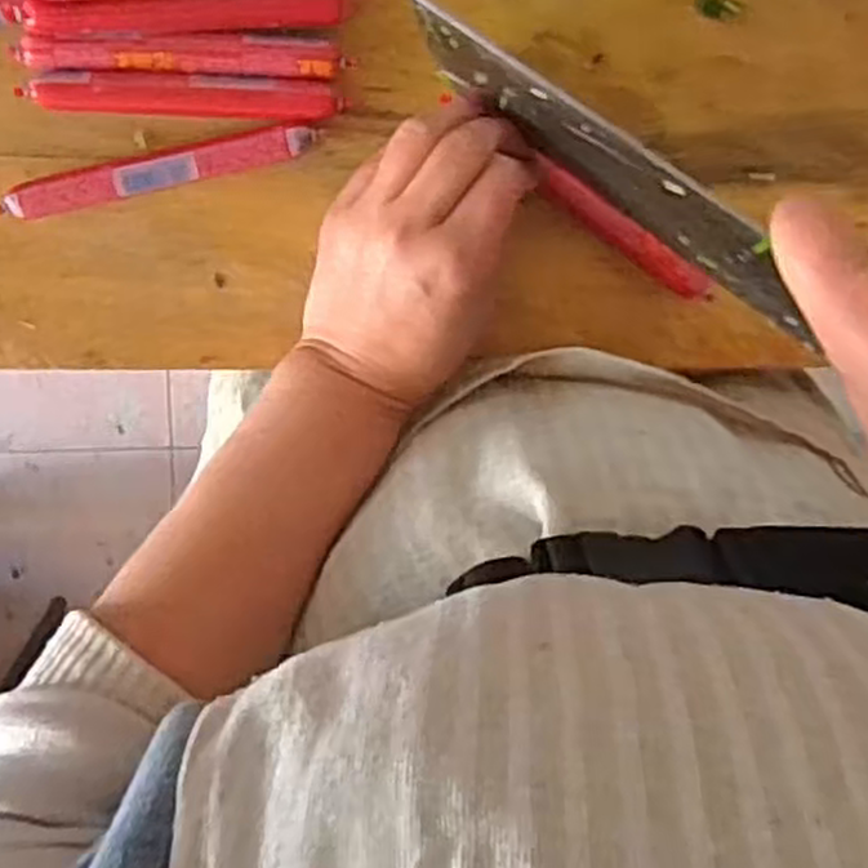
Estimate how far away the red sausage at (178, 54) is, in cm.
40.8
